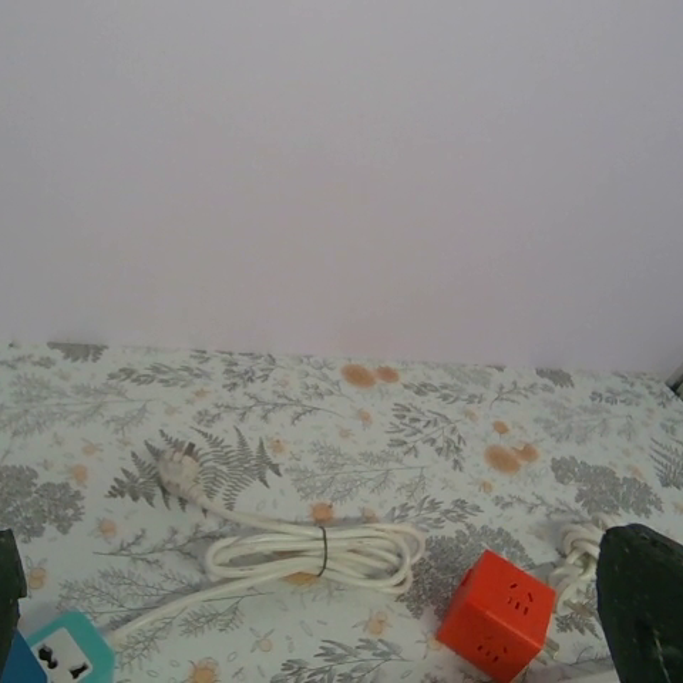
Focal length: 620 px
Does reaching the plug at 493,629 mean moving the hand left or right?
right

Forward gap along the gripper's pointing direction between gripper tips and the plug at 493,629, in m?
0.238

